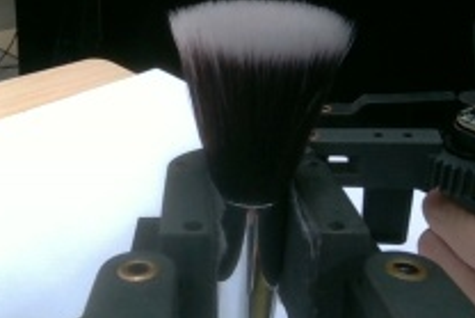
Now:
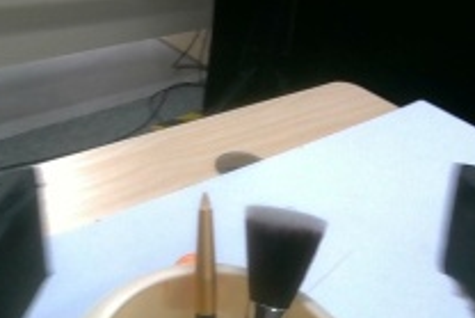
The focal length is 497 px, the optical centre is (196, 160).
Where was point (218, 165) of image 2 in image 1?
out of view
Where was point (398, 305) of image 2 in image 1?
[65, 226]
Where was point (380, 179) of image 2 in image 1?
[88, 133]
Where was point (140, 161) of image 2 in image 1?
out of view
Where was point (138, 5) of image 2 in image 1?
out of view
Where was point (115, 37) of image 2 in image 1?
out of view
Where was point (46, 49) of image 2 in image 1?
out of view
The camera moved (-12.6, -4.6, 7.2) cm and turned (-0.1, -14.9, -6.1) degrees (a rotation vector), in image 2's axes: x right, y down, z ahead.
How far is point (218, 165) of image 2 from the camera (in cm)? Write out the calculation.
Same point in image 1: out of view, so can't triangulate
Depth by eye ~ 42.8 cm
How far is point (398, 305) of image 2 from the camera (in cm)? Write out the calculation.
Same point in image 1: (65, 226)
Lens distortion: small
Without the rotation = (65, 226) rotated by (0.1, 14.9, 6.1) degrees = (191, 216)
Shift in x = 191 - 398 = -207 px
Pixels from centre = 191 - 196 = -5 px
Depth = (focal length * move right - pixels from centre * move ahead) / shift = (497 * (-12.6) - (-5) * 7.2) / (-207) = (-6262.2 - (-36)) / (-207) = -6226.2 / (-207) = 30.1 cm
